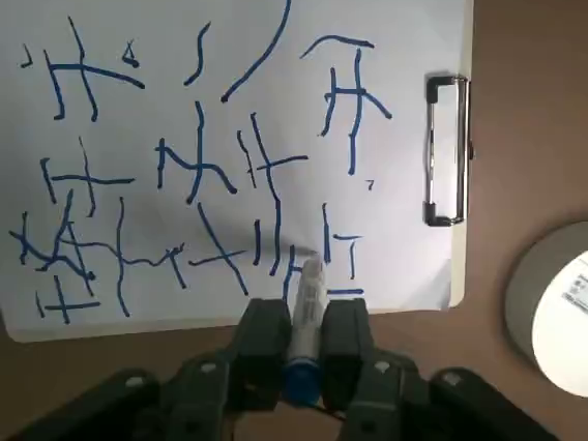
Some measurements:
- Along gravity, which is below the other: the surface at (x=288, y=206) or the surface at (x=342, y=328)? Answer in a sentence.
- It's the surface at (x=288, y=206).
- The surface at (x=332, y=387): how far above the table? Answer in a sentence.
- Its height is 154 mm.
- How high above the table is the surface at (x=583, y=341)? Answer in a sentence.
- Its height is 28 mm.
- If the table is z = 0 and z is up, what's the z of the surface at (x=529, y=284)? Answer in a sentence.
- It's 20 mm up.
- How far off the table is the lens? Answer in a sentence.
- The camera is at 253 mm.
